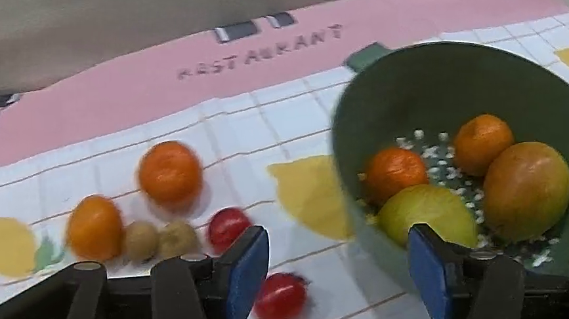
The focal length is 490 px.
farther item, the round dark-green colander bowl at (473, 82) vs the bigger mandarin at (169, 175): the round dark-green colander bowl
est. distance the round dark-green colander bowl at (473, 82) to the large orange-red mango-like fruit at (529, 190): 99 millimeters
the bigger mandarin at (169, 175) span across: 49 millimeters
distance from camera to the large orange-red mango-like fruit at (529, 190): 301 millimeters
